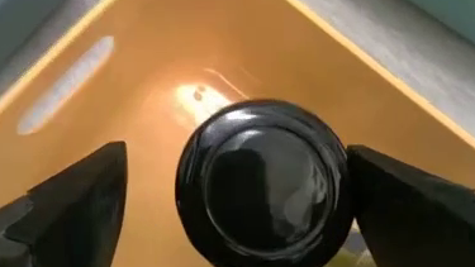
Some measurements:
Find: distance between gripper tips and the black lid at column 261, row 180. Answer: Approximately 1.3 cm
